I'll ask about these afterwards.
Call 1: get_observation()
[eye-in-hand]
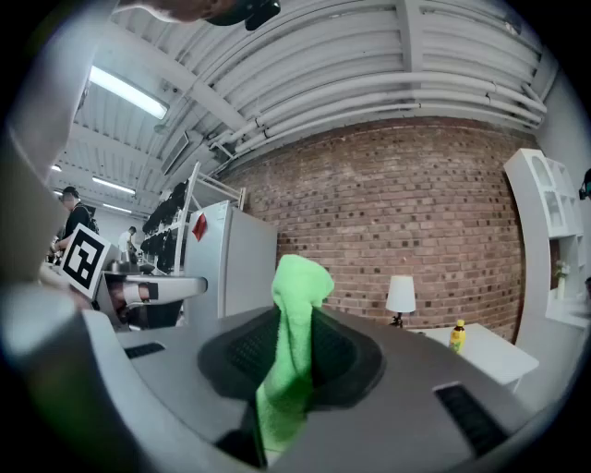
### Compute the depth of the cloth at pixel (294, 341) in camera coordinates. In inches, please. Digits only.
3.7

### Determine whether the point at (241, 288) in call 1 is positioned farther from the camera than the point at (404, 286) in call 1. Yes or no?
yes

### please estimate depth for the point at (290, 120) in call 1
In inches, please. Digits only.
46.8

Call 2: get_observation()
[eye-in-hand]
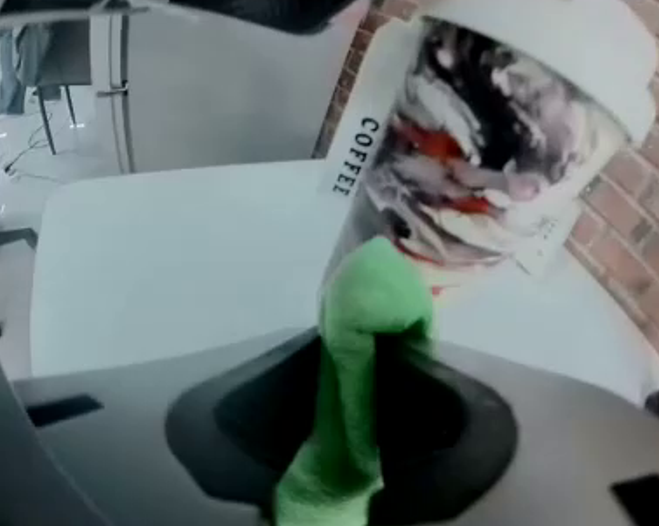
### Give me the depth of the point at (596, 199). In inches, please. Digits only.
11.8

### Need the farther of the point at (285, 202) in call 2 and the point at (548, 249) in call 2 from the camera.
point at (548, 249) in call 2

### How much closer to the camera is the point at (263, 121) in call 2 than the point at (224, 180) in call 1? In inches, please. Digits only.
55.7

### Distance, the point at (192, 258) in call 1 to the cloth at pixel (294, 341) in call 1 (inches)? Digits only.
41.4

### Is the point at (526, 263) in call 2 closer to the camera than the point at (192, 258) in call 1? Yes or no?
yes

